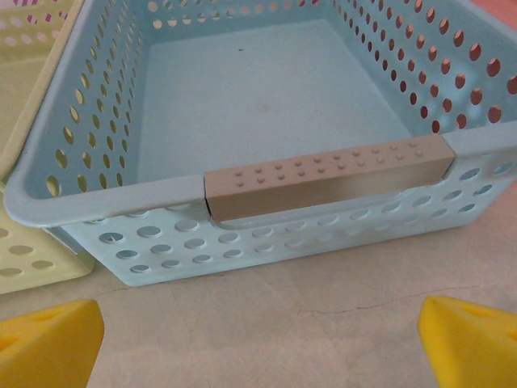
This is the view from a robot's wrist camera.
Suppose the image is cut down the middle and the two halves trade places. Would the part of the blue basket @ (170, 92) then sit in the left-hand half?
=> No
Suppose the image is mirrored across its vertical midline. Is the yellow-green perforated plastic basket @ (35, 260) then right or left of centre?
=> Right
